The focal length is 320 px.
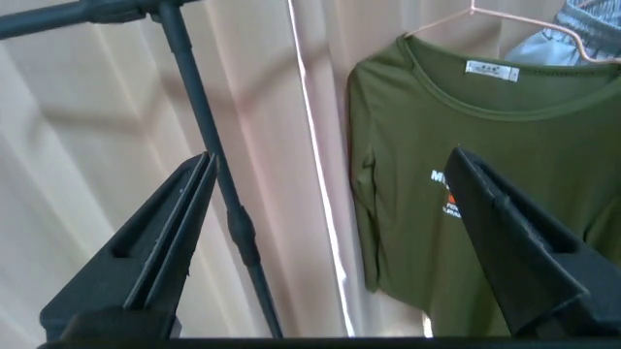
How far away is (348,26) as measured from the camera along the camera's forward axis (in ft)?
1.48

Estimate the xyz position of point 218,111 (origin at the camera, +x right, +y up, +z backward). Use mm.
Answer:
(-127, 89, -443)

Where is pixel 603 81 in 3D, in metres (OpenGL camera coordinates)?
(0.241, 0.076, -0.253)

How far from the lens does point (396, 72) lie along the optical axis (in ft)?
1.22

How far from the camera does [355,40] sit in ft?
1.51

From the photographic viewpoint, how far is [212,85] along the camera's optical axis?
1.394 ft

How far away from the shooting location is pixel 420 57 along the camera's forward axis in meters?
0.35

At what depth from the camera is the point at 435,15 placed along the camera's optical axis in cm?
48.2

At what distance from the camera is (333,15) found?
1.439 feet

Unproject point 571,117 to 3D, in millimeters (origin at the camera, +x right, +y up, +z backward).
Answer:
(222, 48, -261)

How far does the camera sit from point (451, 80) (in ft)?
1.11

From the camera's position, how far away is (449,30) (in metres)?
0.50
